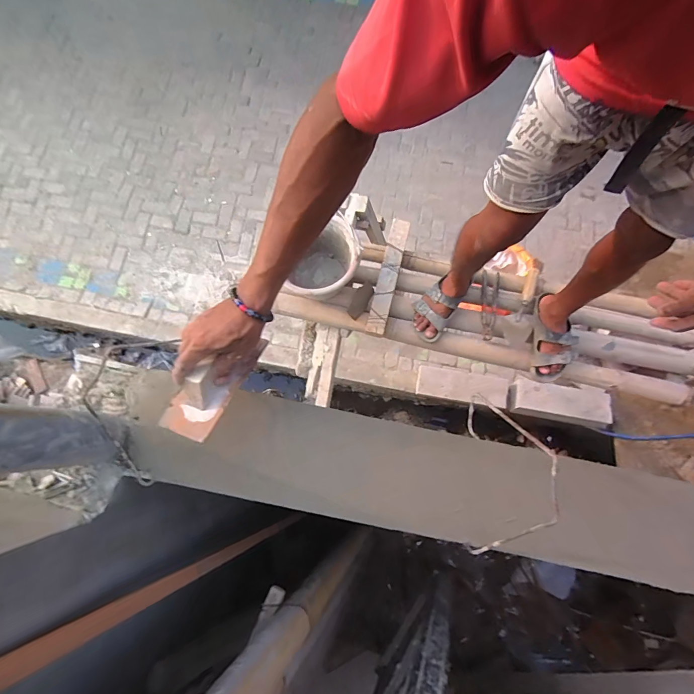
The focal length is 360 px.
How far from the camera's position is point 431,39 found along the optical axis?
24.4 centimetres

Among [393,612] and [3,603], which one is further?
[393,612]

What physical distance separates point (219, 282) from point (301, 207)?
2279 millimetres

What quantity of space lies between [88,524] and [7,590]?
0.338ft

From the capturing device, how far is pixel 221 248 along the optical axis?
8.386 feet

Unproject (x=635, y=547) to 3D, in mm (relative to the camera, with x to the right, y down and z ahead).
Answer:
(403, 281, 506)

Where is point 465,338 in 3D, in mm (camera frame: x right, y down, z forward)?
(345, -25, 1049)

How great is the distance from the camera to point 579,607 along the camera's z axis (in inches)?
69.83

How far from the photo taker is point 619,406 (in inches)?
85.15

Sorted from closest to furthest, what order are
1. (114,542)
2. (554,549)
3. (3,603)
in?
(3,603) → (554,549) → (114,542)

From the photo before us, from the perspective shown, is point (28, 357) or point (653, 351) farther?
point (28, 357)

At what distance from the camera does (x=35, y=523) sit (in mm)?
429

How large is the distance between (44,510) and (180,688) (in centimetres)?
99.6

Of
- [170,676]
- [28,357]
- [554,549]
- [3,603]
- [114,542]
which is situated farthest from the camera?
[28,357]

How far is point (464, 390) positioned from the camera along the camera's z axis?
2.147 metres

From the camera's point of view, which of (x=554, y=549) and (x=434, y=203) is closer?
(x=554, y=549)

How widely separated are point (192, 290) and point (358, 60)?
2.428 meters

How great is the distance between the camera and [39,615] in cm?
45.7

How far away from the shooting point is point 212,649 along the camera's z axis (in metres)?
1.166

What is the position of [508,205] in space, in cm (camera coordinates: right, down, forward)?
(26.1, -22.9, 58.5)

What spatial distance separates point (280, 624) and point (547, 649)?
1.641 meters

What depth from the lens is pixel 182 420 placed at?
1.528 feet

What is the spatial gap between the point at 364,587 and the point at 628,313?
1.620m
